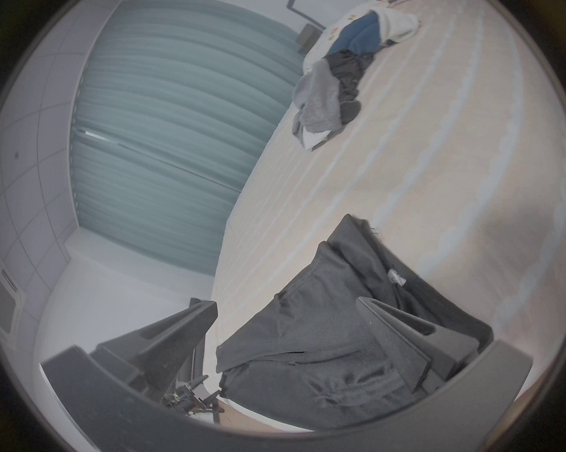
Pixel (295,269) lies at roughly 27.0 centimeters from the camera.
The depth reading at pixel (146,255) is 188.2 centimeters.
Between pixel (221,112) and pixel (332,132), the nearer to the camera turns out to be pixel (332,132).
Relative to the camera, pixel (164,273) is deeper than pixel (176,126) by 84.5 centimeters.
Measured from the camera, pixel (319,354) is 13.6 centimeters away.
